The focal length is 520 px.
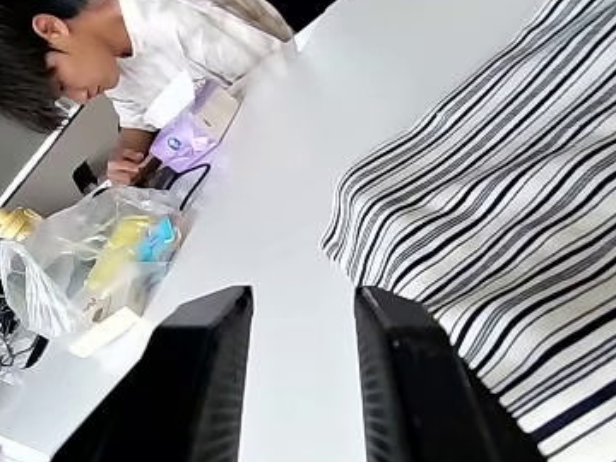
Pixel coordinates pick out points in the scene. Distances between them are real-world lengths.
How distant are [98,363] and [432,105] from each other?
1.466ft

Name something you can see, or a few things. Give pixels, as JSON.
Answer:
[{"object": "clear plastic bag", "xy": [93, 260]}]

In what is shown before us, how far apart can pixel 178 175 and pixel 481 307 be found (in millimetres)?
745

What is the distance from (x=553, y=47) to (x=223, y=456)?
1.043ft

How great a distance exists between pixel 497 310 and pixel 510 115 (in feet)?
0.445

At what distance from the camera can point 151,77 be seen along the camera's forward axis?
3.481 ft

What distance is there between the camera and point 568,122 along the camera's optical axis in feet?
0.839

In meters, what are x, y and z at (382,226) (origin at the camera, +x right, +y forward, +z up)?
(0.045, 0.313, 0.002)

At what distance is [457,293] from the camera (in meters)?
0.230

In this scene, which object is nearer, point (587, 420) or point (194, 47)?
point (587, 420)

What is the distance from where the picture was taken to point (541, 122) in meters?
0.272

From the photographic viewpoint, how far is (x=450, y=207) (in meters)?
0.278

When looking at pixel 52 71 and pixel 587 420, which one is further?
pixel 52 71

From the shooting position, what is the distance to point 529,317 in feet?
0.635

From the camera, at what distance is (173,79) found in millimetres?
1006

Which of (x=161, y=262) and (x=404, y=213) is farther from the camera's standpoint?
(x=161, y=262)

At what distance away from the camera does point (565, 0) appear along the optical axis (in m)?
0.334

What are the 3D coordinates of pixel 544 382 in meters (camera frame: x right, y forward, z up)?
(0.081, 0.171, -0.052)
